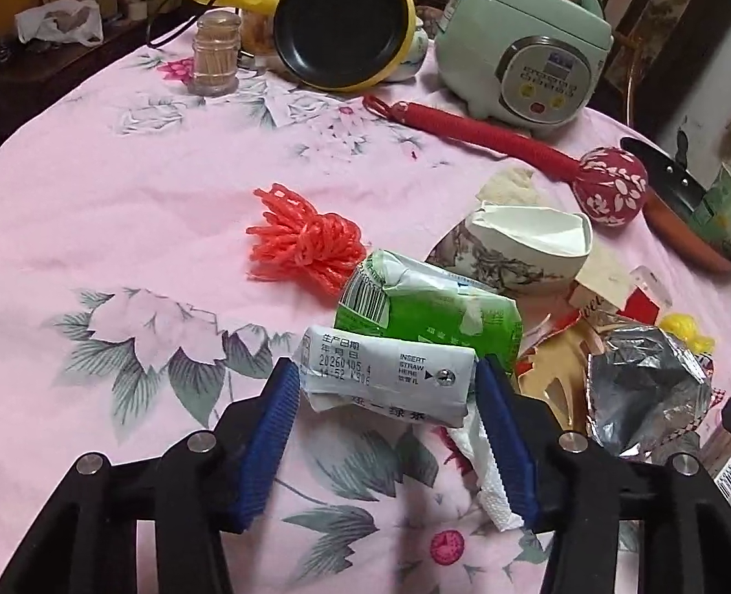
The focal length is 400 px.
Compute the norm of the vector from pixel (445, 283) to the crushed carton @ (387, 380).
a: 6.3 cm
b: 4.0 cm
b: 4.0 cm
delta depth pixel (233, 110) vs the crushed carton @ (387, 380)?
a: 18.8 cm
b: 4.5 cm
c: 9.2 cm
a: 18.8 cm
how far apart pixel (360, 79) and pixel (232, 170)
a: 12.7 cm
b: 5.8 cm
c: 18.7 cm
d: 8.6 cm
c: 18.7 cm
Distance of pixel (642, 102) from the lens?
a: 127.7 cm
b: 257.5 cm
c: 181.3 cm
a: 127.7 cm
Tell me the distance from the viewpoint to pixel (232, 170).
a: 14.6 cm
b: 25.4 cm
b: 25.4 cm
Does pixel (445, 283) appear closer to the camera than pixel (360, 79) in this picture?
a: No
b: Yes
b: Yes
Of pixel (283, 292) and pixel (184, 129), which is a longer way from the camera?
a: pixel (283, 292)
b: pixel (184, 129)
b: pixel (184, 129)
